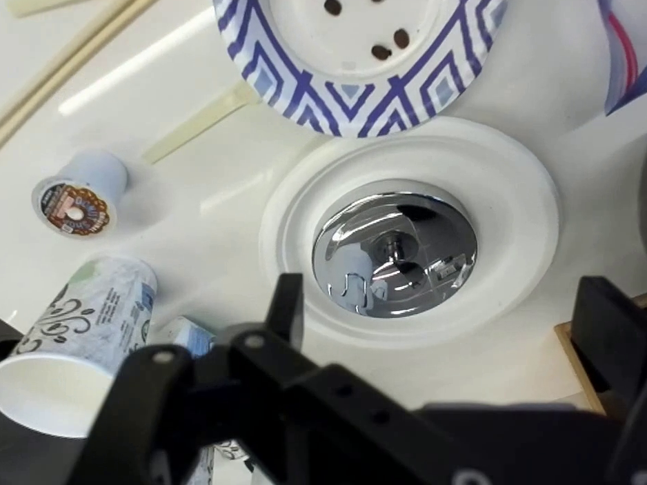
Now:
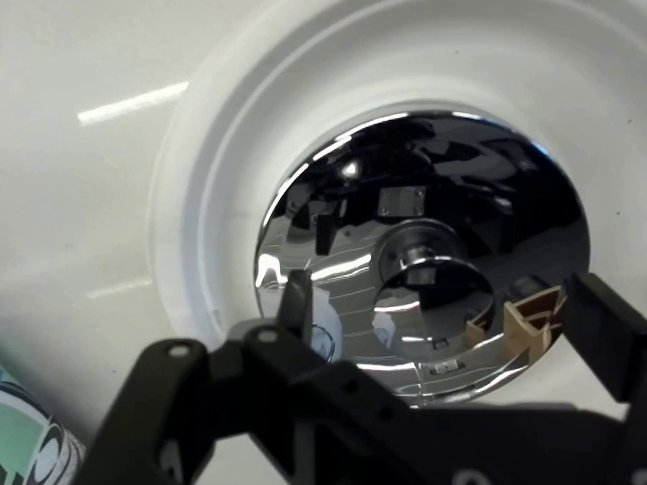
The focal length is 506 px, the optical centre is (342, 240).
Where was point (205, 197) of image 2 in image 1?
[284, 246]
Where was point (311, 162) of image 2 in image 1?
[328, 220]
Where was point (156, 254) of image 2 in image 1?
[268, 275]
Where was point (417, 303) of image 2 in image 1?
[398, 271]
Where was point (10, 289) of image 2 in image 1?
[200, 295]
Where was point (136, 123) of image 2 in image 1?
[242, 218]
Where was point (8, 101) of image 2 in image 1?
[184, 221]
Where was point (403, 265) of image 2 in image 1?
[386, 254]
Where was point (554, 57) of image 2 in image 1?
[435, 151]
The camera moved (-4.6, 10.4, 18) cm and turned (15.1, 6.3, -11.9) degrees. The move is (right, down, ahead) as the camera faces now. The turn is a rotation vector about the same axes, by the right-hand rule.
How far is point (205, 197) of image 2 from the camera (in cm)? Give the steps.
Same point in image 1: (284, 246)
Lens distortion: small
With the camera's turn undone = (284, 246) rotated by (-15.1, -6.3, 11.9) degrees = (209, 364)
Parallax in y = 364 - 197 = 167 px
Pixels from centre = 364 - 240 = 124 px
Depth = (focal length * move down - pixels from centre * move ahead) / parallax = (506 * 10.4 - 124 * 18) / 167 = (5262.4 - 2232) / 167 = 3030.4 / 167 = 18.1 cm
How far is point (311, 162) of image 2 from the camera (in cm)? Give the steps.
Same point in image 1: (328, 220)
Lens distortion: small
With the camera's turn undone = (328, 220) rotated by (-15.1, -6.3, 11.9) degrees = (261, 346)
Parallax in y = 346 - 162 = 184 px
Pixels from centre = 346 - 240 = 106 px
Depth = (focal length * move down - pixels from centre * move ahead) / parallax = (506 * 10.4 - 106 * 18) / 184 = (5262.4 - 1908) / 184 = 3354.4 / 184 = 18.2 cm
